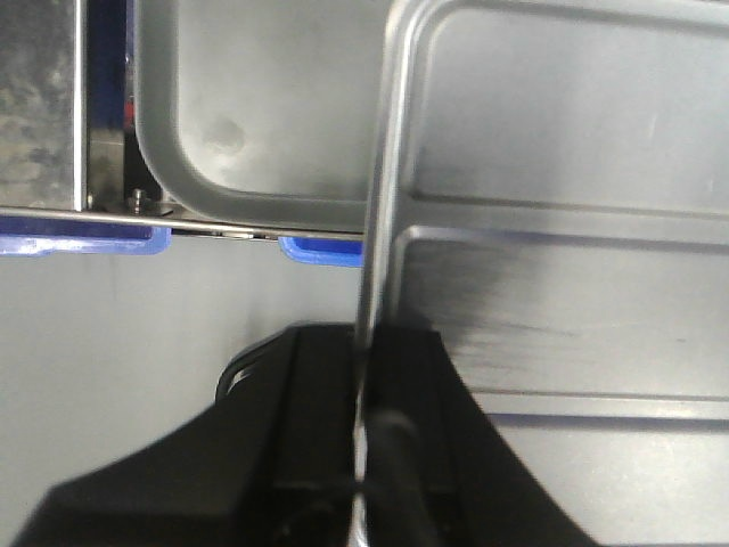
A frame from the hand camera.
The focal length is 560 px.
**Work out how far the spot at (614, 487) is from the camera's viewpoint. Give it in cm. Digits only.**
14.8

**Quick one: depth of the spot at (630, 376)? Give it in cm. Digits only.**
14.2

**What's the 3D distance the spot at (661, 511) to the spot at (328, 19)? Give it in cm. Digits only.**
19.8

**The spot at (150, 360) or the spot at (193, 49): which one is nearer the camera?**
spot at (193, 49)

**Could you check which is nearer to the camera, the spot at (328, 19) or the spot at (434, 163)?**
spot at (434, 163)

**How far off is the spot at (661, 511) from whoever took this picture? Give it in cm. Digits only.**
15.0

